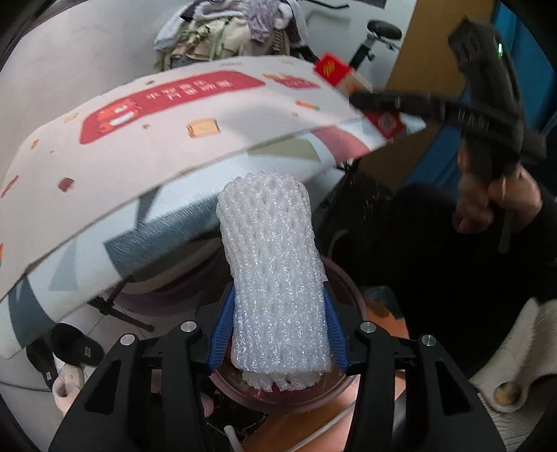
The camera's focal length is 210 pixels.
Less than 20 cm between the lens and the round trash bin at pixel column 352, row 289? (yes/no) No
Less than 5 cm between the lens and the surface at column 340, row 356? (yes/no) No
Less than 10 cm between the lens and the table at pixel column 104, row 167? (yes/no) No
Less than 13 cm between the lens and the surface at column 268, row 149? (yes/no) No
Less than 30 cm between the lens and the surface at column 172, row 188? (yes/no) Yes
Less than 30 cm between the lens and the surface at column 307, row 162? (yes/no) Yes
